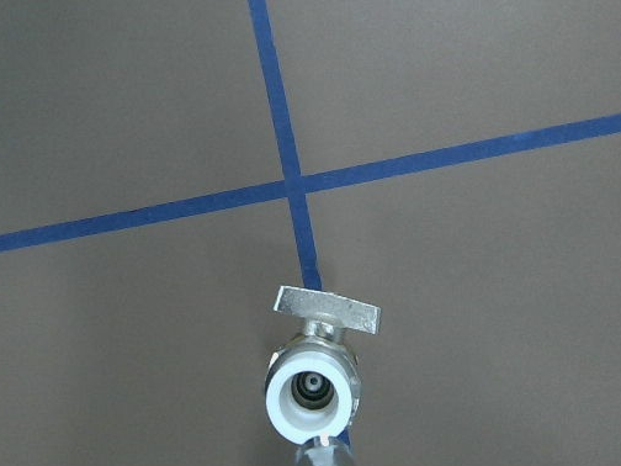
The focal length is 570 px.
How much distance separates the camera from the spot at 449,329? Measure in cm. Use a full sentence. Along the camera's viewing axis, the spot at 449,329 is 31.2 cm out.
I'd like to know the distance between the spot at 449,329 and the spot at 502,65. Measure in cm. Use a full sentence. The Euclidean distance from the spot at 449,329 to the spot at 502,65 measures 14.7 cm.
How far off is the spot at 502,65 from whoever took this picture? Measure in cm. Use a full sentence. In this image, the depth of the spot at 502,65 is roughly 31.5 cm.
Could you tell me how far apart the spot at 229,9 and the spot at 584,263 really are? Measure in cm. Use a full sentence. Measured in 3D, the distance from the spot at 229,9 to the spot at 584,263 is 24.2 cm.
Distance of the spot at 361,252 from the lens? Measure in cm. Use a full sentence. The estimated depth of the spot at 361,252 from the camera is 31.6 cm.
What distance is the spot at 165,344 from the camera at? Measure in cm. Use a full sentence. The spot at 165,344 sits 32.1 cm from the camera.
